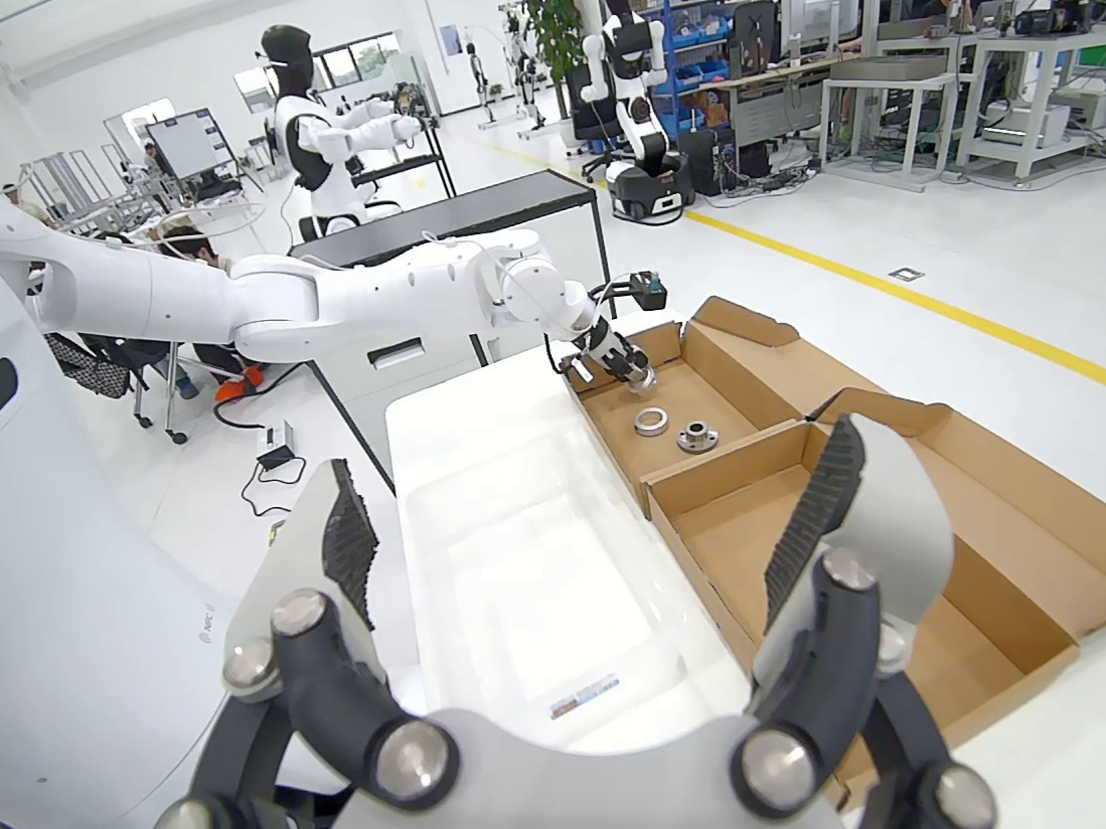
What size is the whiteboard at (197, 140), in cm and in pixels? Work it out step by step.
Physical size ≈ 51.3 cm
Edges: (162, 153), (220, 132)
Apparent size = √((220 − 162)² + (153 − 132)²) = 62 px
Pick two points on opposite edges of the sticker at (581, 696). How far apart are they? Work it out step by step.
Physical size ≈ 6.8 cm
Edges: (550, 714), (617, 677)
Apparent size = √((617 − 550)² + (714 − 677)²) = 77 px
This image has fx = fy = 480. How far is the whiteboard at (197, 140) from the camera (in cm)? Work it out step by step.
Depth = focal length × physical size ÷ apparent size = 480 × 51.3 ÷ 62 = 397.2 cm
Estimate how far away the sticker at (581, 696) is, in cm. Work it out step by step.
Depth = focal length × physical size ÷ apparent size = 480 × 6.8 ÷ 77 = 42.4 cm
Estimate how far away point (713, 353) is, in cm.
75.2
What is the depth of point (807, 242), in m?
2.932
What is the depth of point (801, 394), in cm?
76.0
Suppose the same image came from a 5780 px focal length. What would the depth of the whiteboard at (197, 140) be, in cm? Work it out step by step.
Depth = focal length × physical size ÷ apparent size = 5780 × 51.3 ÷ 62 = 4782.5 cm
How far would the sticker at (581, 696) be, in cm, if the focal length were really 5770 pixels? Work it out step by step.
Depth = focal length × physical size ÷ apparent size = 5770 × 6.8 ÷ 77 = 509.6 cm
